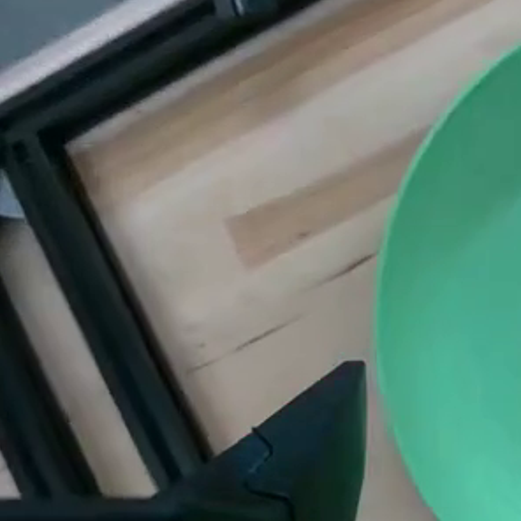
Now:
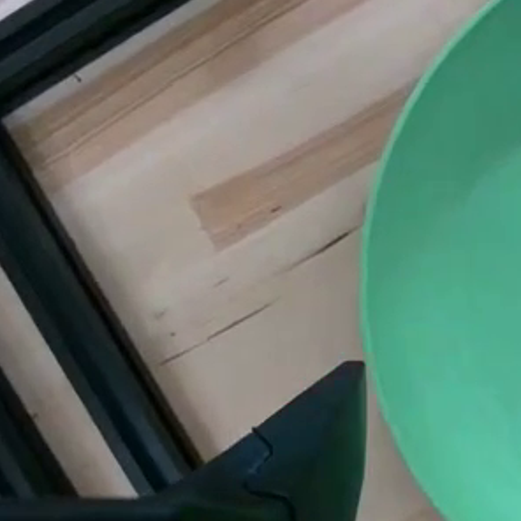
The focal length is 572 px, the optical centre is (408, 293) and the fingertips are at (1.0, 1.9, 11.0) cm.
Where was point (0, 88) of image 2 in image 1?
[69, 118]
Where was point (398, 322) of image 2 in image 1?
[410, 339]
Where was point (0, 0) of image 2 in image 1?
[77, 44]
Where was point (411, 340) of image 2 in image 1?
[421, 356]
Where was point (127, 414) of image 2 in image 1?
[156, 419]
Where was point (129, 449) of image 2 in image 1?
[157, 454]
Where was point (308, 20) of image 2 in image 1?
[342, 68]
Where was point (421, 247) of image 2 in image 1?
[434, 271]
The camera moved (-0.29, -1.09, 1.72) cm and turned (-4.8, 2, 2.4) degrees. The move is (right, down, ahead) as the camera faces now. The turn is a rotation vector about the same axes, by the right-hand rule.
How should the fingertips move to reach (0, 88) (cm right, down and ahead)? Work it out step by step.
In image 1: (69, 118)
Lens distortion: small, but the shift is too small to rely on once the turn is undone
Depth by eye ~ 22.9 cm
Right of the camera ~ -16.6 cm
Down from the camera ~ -8.3 cm
Offset = (right, down, depth) - fingertips = (-16.6, -8.3, 22.9) - (1.0, 1.9, 11.0) = (-17.6, -10.2, 11.9) cm
Between the fingers? no
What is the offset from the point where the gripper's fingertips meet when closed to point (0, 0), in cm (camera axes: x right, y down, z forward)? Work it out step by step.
In image 1: (77, 44)
Lens distortion: small
Without the rotation = (77, 44) rotated by (4.8, -2, -2.4) degrees = (23, -6)
Parallax in x = 23 - 0 = 23 px
Pixels from centre = 23 - 408 = -385 px
Depth = (focal length * move right - pixels from centre * move ahead) / parallax = (572 * (-0.29) - (-385) * 1.72) / 23 = (-165.88 - (-662.2)) / 23 = 496.32 / 23 = 21.6 cm
Right of the camera ~ -15.6 cm
Down from the camera ~ -11.2 cm
Offset = (right, down, depth) - fingertips = (-15.6, -11.2, 21.6) - (1.0, 1.9, 11.0) = (-16.6, -13.1, 10.6) cm
Between the fingers? no
